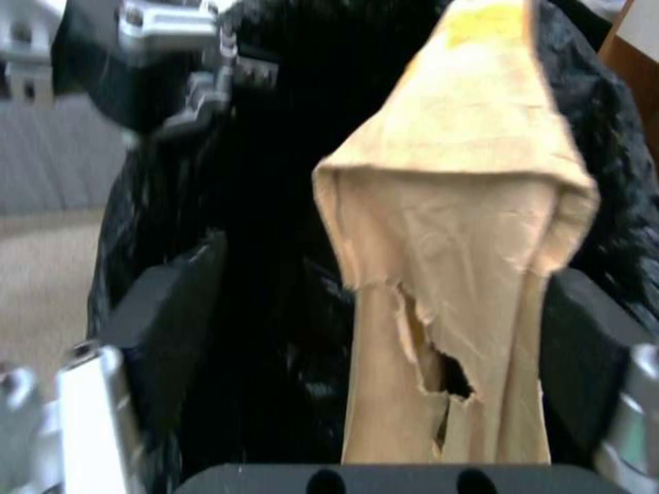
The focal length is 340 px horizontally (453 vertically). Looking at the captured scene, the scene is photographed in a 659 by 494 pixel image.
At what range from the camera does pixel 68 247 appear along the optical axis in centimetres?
60.6

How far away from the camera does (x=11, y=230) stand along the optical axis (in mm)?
576

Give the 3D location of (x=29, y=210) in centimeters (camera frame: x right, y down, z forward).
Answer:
(-52.4, -5.1, 57.7)

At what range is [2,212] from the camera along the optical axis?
55.3 centimetres

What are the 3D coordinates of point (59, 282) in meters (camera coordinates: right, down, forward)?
(-0.476, 0.043, 0.582)

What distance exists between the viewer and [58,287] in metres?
0.576

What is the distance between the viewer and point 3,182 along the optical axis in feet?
1.716

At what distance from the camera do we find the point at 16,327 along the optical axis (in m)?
0.542

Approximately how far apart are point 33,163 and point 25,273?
0.509ft

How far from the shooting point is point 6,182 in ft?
1.725

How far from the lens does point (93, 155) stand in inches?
21.82

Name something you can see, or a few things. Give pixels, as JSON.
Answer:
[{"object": "brown paper wad", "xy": [467, 226]}]
